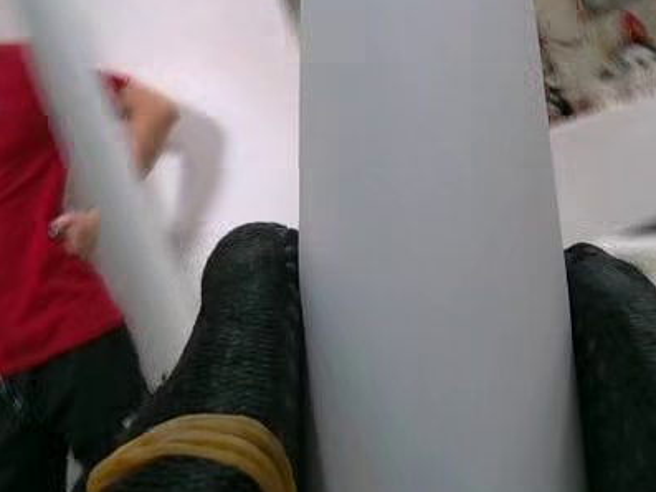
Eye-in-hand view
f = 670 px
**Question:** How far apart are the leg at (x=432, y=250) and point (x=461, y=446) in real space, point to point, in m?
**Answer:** 0.021 meters

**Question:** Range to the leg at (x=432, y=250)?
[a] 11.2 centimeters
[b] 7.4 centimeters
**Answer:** [b] 7.4 centimeters

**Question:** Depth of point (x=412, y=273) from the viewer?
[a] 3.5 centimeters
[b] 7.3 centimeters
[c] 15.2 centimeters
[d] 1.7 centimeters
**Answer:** [b] 7.3 centimeters

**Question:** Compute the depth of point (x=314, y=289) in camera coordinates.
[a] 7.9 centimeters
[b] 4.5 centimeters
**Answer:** [a] 7.9 centimeters

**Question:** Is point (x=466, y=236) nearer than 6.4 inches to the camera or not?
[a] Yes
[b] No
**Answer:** [a] Yes

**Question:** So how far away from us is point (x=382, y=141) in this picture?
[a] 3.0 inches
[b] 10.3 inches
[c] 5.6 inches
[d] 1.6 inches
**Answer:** [a] 3.0 inches

